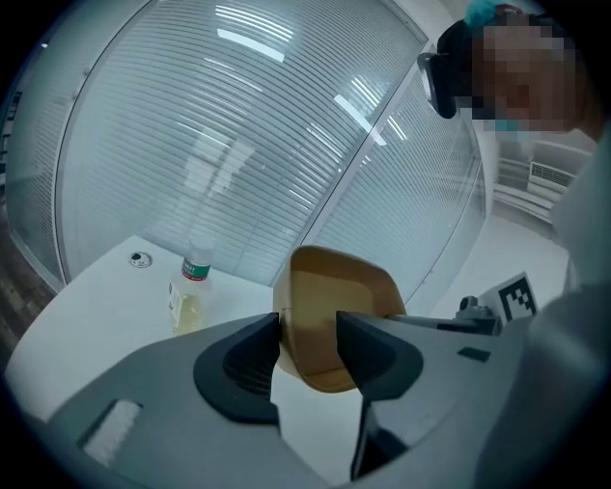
### Locate a bottle and estimate the distance from the camera (cm).
(191, 291), 17.0 centimeters

### Point to any container, then give the depth in cm.
(328, 296), 13.9 centimeters

